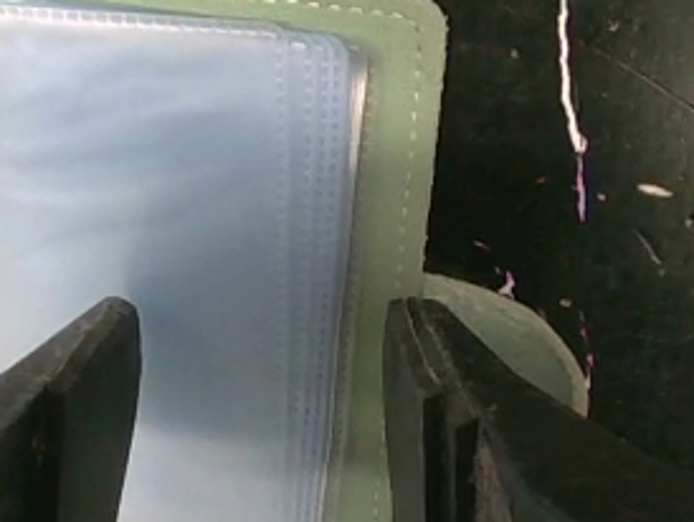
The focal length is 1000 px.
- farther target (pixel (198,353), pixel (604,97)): pixel (198,353)
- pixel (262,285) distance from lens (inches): 6
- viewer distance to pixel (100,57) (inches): 6
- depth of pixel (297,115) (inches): 6
